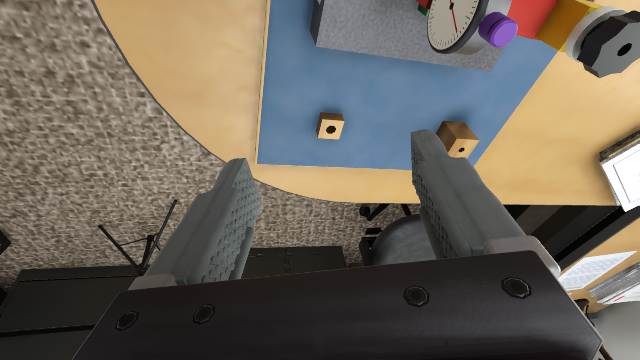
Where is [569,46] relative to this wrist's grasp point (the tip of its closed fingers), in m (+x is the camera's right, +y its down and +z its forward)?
(0.183, -0.095, 0.078)

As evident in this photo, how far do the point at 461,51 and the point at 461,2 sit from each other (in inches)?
1.14

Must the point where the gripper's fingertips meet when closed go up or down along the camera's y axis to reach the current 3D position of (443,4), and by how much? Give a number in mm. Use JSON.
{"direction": "up", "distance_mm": 113}

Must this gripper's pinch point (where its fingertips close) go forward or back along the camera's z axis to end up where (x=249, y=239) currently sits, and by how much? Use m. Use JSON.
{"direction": "back", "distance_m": 0.019}

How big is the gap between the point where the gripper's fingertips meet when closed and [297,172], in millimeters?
363

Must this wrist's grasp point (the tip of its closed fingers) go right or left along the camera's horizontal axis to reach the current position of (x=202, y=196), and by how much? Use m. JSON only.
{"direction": "left", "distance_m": 0.053}

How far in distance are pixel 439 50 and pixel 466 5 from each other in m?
0.03

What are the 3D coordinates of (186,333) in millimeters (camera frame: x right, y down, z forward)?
(-26, 30, 61)

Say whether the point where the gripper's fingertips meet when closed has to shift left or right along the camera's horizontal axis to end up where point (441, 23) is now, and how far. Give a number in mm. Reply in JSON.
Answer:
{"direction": "right", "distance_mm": 77}

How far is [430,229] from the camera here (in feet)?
0.39

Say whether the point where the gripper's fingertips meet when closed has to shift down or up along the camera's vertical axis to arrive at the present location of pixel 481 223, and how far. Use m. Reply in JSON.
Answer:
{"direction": "down", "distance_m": 0.017}

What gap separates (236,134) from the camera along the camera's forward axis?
44.0cm

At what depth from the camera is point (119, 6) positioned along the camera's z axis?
0.31 metres

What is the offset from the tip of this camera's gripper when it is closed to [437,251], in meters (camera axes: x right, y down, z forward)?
(0.037, 0.031, -0.045)

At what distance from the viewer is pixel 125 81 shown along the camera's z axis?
1.08 metres

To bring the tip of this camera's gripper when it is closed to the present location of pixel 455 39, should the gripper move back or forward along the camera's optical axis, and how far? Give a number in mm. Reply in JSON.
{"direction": "forward", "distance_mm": 40}

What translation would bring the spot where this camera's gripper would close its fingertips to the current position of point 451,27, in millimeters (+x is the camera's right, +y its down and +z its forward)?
(80, -93, 44)

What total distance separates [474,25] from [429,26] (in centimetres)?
4.7

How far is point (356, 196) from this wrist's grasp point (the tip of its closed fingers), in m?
0.44

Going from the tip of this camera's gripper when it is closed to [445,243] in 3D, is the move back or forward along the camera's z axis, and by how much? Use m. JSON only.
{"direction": "back", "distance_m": 0.051}
